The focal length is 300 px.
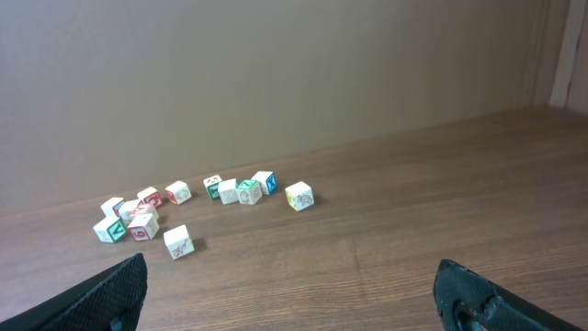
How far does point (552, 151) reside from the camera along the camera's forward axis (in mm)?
455

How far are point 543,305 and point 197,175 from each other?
58.6cm

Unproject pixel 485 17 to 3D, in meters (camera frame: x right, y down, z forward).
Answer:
(0.354, -0.268, 0.537)

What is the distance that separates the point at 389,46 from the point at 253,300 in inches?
19.17

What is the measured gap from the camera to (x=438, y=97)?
59.9 cm

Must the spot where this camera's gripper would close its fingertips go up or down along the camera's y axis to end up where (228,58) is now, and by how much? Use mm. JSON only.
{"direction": "up", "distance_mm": 230}

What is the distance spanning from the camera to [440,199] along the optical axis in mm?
406

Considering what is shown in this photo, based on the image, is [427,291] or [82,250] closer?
[427,291]

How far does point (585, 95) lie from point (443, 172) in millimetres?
344

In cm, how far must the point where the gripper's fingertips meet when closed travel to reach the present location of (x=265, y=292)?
25.4

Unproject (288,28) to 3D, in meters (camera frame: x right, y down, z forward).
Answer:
(-0.006, -0.243, 0.530)

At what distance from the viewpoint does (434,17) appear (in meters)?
0.534

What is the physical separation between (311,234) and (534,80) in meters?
0.564

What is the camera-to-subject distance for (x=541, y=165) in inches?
16.83

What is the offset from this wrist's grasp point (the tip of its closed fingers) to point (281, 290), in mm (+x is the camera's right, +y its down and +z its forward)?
(-10, 102, 230)

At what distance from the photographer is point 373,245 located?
1.169 feet

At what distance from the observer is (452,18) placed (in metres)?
0.536

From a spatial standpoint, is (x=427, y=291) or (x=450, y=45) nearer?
(x=427, y=291)

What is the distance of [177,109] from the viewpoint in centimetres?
58.6

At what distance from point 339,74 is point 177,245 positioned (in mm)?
410

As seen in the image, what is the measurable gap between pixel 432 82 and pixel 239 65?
37.7 cm

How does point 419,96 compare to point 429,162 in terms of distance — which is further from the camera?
point 419,96

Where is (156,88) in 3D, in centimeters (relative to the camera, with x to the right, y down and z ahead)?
(-25.7, -14.4, 56.6)

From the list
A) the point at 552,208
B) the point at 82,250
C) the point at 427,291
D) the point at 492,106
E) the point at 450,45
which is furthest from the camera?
the point at 492,106

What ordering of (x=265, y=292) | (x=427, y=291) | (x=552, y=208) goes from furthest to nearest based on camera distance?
(x=552, y=208) > (x=265, y=292) > (x=427, y=291)

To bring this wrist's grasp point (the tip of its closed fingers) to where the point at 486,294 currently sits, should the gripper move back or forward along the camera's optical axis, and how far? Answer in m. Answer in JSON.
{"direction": "back", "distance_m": 0.024}

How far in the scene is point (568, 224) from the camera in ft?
1.057
